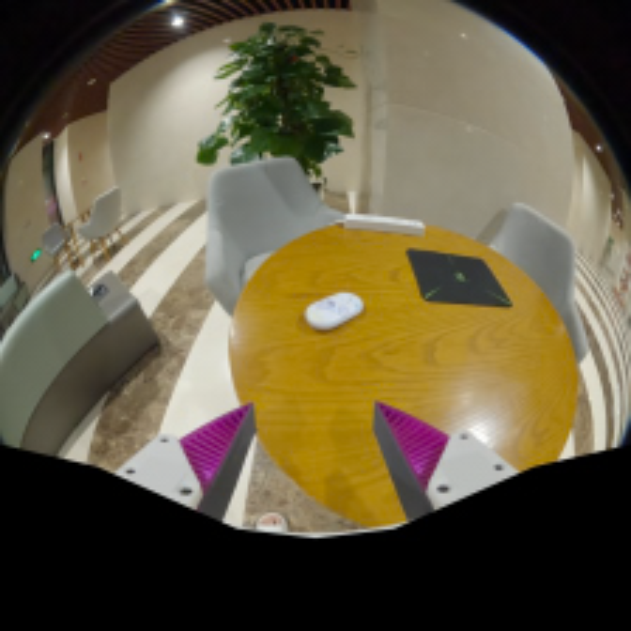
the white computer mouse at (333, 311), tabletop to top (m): 0.023
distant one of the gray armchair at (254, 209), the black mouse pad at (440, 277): gray armchair
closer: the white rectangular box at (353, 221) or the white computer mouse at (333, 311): white computer mouse
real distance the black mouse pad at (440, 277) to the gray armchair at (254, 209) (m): 0.930
